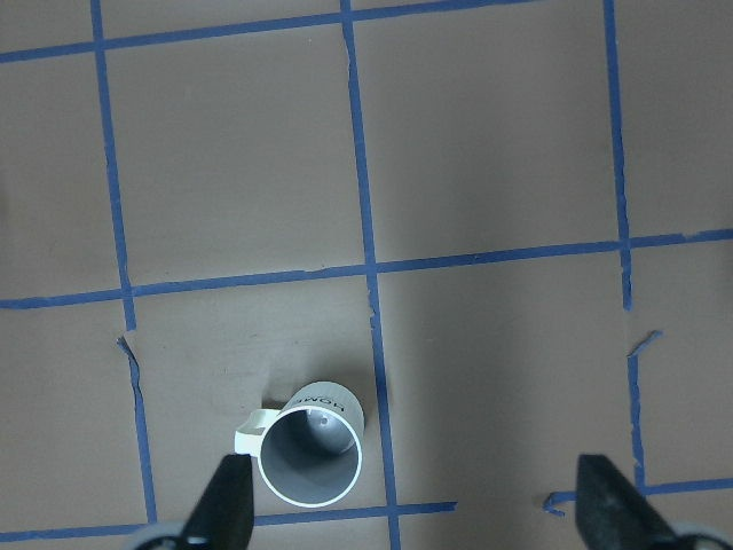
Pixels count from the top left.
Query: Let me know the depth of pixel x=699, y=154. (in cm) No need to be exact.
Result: Somewhere near 49 cm.
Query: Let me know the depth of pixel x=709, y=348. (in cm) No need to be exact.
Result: Somewhere near 50 cm.
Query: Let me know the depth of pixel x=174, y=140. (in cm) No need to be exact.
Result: Somewhere near 51 cm.
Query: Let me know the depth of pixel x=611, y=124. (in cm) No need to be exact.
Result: Somewhere near 50 cm.
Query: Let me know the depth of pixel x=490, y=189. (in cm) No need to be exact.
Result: Somewhere near 50 cm.
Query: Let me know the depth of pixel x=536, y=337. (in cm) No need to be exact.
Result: Somewhere near 51 cm.
